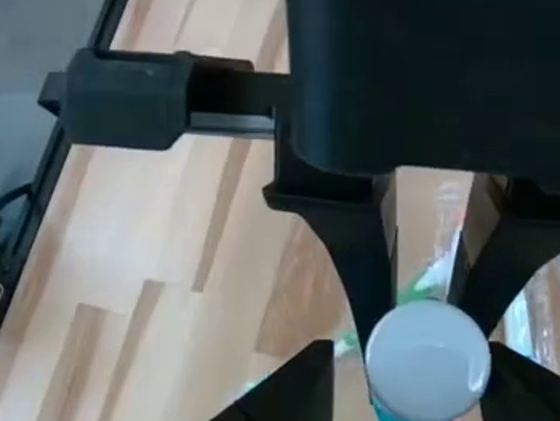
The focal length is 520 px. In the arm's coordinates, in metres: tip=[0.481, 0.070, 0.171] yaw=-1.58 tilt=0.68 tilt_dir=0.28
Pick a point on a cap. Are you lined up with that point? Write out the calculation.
Cap: pixel (429, 364)
Where the gripper would land if lowered vertically: (451, 400)
Gap right in the image ≈ 0.005 m (measured in the arm's xy plane; from this camera angle, the point appears left of the landing spot)
Gap up in the image ≈ -0.003 m
Image right, in the arm's axes = (cos(yaw), sin(yaw)) = (cos(-1.58), sin(-1.58)) = (-0.009, -1.000)
Image up, in the arm's axes = (-sin(yaw), cos(yaw)) = (1.000, -0.009)
Move = gap right × image right + gap up × image up = 0.005 × (-0.009, -1.000) + (-0.003) × (1.000, -0.009) = (-0.003, -0.005) m
Goal = tip + move = (0.481, 0.070) + (-0.003, -0.005) = (0.478, 0.065) m
Length of the move = √((-0.003)² + (-0.005)²) = 0.006 m
Lined up (within 0.02 m)? 0.006 < 0.02, so yes
